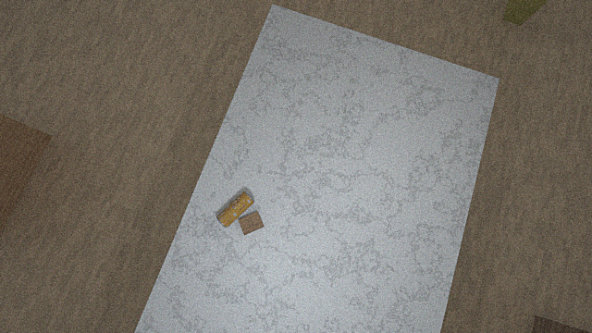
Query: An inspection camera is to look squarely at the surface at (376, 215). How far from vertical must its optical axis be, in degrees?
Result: 0°
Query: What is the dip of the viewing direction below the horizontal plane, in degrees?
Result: 78°
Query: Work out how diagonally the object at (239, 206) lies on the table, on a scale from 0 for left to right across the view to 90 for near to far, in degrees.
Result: 44°
